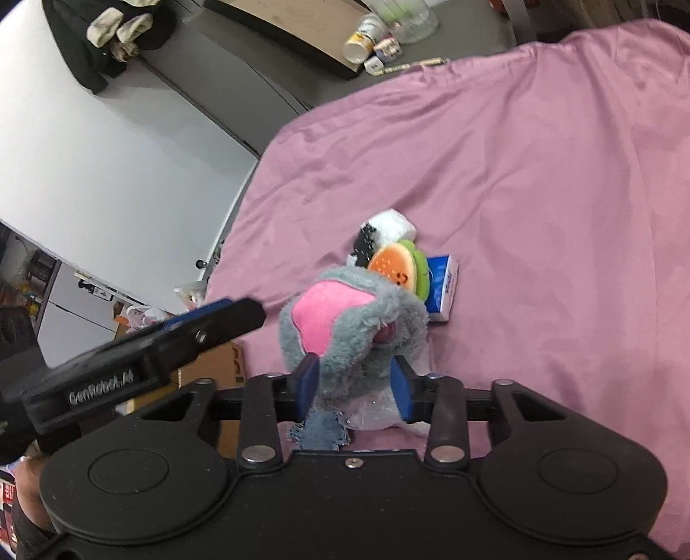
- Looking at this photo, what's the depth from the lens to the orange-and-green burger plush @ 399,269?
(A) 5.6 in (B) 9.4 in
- (B) 9.4 in
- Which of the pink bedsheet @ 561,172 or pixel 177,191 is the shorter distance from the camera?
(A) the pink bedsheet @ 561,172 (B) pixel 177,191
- (A) the pink bedsheet @ 561,172
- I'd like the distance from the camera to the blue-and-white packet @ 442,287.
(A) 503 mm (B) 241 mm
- (B) 241 mm
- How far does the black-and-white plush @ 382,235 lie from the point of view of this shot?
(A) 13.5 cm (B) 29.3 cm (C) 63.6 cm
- (B) 29.3 cm
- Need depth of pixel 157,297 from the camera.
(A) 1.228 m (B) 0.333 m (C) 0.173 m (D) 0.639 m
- (A) 1.228 m
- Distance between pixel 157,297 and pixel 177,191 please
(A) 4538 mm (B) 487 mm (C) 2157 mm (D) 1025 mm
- (B) 487 mm
